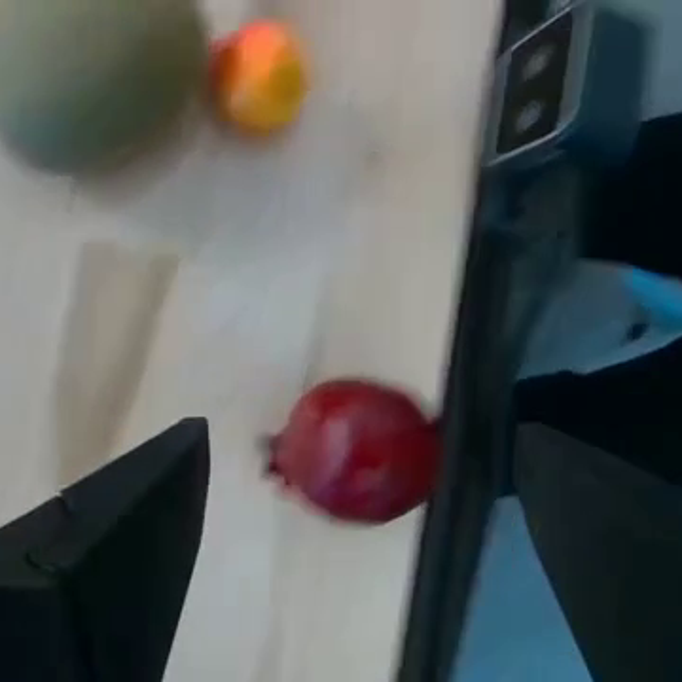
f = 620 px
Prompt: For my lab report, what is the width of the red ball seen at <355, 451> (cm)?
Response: Just about 5.0 cm.

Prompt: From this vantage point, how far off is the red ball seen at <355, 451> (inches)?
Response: Depth: 6.9 in.

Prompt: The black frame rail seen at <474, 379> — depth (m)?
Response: The black frame rail seen at <474, 379> sits about 0.231 m away.

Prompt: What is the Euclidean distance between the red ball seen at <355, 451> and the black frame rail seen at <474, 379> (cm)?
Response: The distance is about 7.6 cm.

